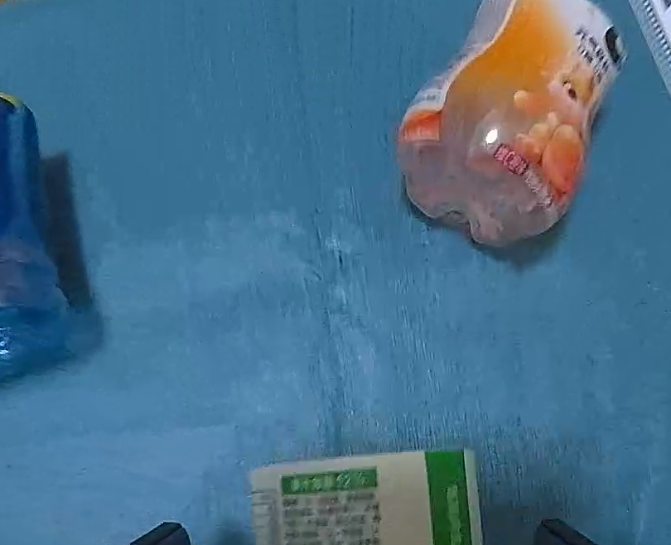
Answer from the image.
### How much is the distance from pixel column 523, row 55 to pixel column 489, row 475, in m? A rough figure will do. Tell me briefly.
The estimated distance from pixel column 489, row 475 to pixel column 523, row 55 is 0.14m.

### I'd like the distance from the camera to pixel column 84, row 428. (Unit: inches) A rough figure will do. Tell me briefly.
In this image, the depth of pixel column 84, row 428 is roughly 8in.

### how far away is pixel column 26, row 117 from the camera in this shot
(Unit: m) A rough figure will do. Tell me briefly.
Pixel column 26, row 117 has a depth from the camera of 0.20m.

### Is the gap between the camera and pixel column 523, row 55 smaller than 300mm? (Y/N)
Y

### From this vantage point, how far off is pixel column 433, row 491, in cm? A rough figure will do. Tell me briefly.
Looking through the camera, pixel column 433, row 491 is about 13cm away.

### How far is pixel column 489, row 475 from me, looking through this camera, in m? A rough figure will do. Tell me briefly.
The range from the camera to pixel column 489, row 475 is 0.19m.

